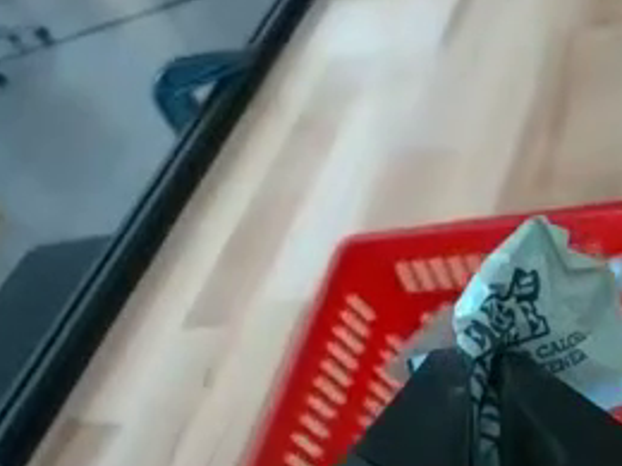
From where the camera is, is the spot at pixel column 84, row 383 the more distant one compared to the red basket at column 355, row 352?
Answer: yes
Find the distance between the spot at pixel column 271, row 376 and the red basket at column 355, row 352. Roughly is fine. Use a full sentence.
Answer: The vector from the spot at pixel column 271, row 376 to the red basket at column 355, row 352 has a length of 0.08 m.
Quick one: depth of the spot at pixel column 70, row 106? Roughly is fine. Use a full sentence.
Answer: The estimated depth of the spot at pixel column 70, row 106 from the camera is 3.42 m.
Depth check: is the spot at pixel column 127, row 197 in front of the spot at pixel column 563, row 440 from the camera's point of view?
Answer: no
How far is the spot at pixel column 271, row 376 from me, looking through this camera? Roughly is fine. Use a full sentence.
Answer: Relative to the camera, the spot at pixel column 271, row 376 sits at a depth of 0.34 m.
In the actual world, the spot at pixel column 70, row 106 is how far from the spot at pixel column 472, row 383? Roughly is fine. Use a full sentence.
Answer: Measured in 3D, the distance from the spot at pixel column 70, row 106 to the spot at pixel column 472, row 383 is 3.51 m.
